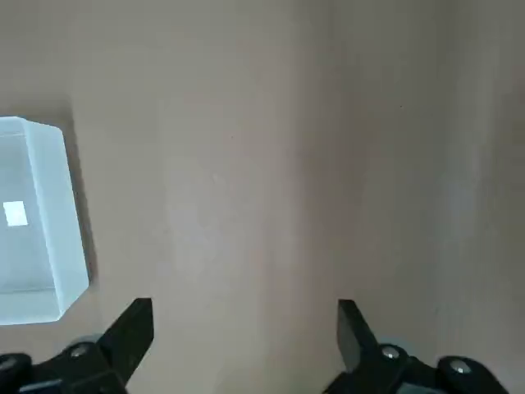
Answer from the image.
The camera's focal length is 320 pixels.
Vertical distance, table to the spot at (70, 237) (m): 0.027
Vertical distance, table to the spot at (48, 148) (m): 0.044
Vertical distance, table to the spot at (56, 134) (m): 0.016
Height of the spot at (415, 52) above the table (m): 0.000
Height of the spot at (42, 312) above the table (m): 0.071
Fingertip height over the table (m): 0.428
